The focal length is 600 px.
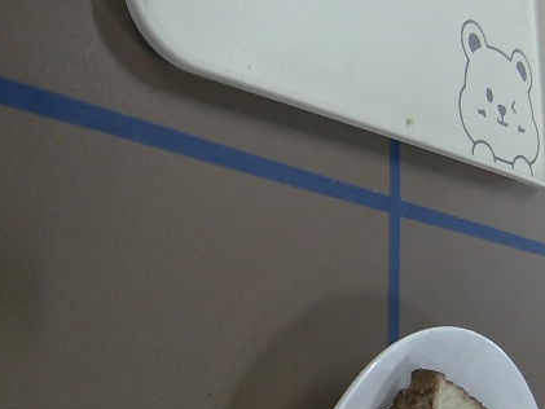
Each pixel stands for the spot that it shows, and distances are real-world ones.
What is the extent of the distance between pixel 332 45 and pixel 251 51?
0.191 feet

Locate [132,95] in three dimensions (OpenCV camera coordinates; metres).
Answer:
(-0.055, -0.043, 0.240)

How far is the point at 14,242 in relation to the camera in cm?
20.3

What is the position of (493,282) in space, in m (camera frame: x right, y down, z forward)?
(0.151, 0.054, 0.409)

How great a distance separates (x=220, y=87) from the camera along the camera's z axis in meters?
0.27

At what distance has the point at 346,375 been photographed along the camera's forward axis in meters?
0.30

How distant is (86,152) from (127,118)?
0.02m

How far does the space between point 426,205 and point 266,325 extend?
146mm

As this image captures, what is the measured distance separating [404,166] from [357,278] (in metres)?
0.08

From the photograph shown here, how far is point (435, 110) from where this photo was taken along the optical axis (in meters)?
0.38

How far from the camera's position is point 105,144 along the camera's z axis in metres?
0.23

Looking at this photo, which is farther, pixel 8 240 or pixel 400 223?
pixel 400 223

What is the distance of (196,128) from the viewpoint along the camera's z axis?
0.850 feet

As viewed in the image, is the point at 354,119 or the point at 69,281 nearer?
the point at 69,281

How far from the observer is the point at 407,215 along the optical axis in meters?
0.35

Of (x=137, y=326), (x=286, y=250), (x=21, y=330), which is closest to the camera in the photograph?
(x=21, y=330)

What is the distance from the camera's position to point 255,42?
11.22 inches

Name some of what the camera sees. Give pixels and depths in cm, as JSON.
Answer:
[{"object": "plate", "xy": [431, 361], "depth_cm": 29.6}]
